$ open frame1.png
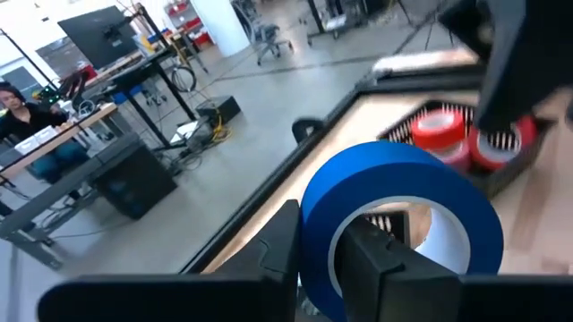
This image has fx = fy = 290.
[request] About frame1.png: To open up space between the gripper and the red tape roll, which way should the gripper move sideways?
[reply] Left.
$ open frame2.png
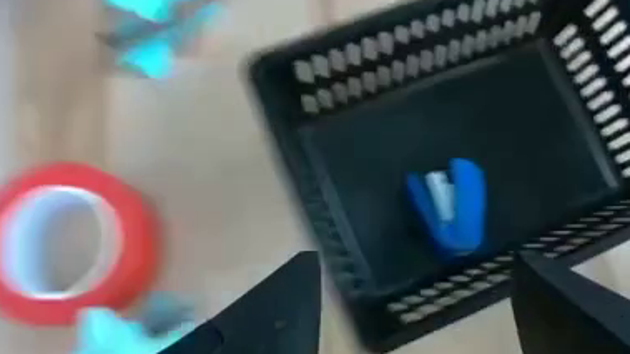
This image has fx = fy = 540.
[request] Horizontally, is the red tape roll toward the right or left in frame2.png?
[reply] Left.
